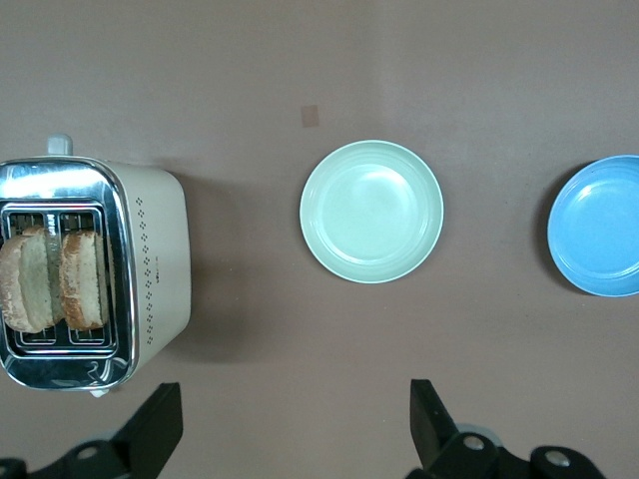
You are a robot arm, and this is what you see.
Q1. What is the Euclidean distance from the gripper fingertips to the toaster at x=61, y=192?
A: 17.6 cm
B: 35.4 cm
A1. B: 35.4 cm

Q2. State whether the slice at x=83, y=281 appears left or right of the gripper.
A: left
B: right
A2. A: left

Q3. I need the distance between the fingertips and the plate at x=371, y=207.
A: 64.4 cm
B: 41.2 cm
C: 100.5 cm
A3. B: 41.2 cm

Q4. Camera-to-slice at x=83, y=281 range?
A: 64.1 cm
B: 36.4 cm
A4. B: 36.4 cm

Q5. Need the vertical delta between the gripper's pointing axis and the slice at x=83, y=281 in tool coordinates.
A5. up 0.8 cm

